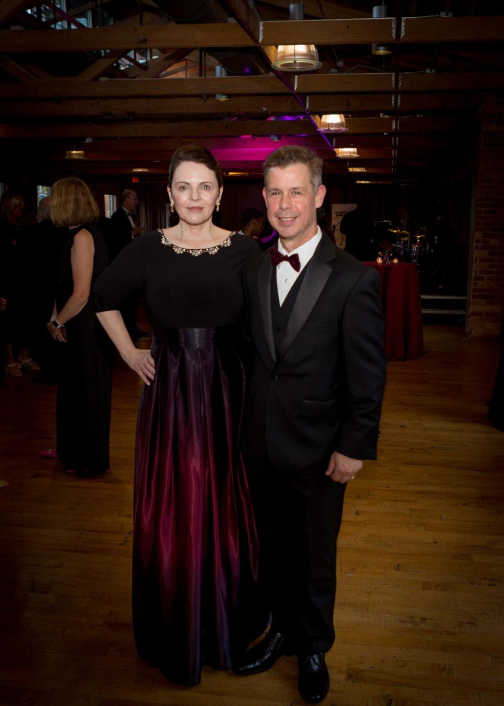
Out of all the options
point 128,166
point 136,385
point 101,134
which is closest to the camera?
point 136,385

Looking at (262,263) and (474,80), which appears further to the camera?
(474,80)

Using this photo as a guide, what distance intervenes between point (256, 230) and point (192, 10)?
188cm

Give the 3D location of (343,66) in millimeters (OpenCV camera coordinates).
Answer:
(1336, -4173, 9633)

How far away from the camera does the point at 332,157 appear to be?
13000 millimetres

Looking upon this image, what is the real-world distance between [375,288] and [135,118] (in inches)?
375

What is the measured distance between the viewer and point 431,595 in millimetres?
2402

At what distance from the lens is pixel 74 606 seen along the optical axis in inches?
91.0

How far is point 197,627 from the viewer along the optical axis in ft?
6.15

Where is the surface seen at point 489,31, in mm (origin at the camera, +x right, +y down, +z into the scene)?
(1904, -2575, 5293)

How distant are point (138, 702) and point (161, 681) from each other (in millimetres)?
118

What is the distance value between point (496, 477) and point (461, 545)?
2.98 ft

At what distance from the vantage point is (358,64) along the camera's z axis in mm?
9812

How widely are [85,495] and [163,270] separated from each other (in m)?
1.81

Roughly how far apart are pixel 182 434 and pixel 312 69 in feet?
14.1

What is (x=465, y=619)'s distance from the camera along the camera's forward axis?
7.37 feet

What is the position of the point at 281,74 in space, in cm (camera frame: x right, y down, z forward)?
(30, -283, 672)

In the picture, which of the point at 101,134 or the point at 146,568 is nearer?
the point at 146,568

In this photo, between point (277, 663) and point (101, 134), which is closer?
point (277, 663)

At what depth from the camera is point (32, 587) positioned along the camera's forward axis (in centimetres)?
244

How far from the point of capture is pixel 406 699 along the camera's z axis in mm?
1844

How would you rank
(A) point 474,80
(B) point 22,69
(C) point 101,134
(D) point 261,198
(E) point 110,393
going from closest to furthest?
1. (E) point 110,393
2. (A) point 474,80
3. (B) point 22,69
4. (C) point 101,134
5. (D) point 261,198

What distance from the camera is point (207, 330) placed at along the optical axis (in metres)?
1.89
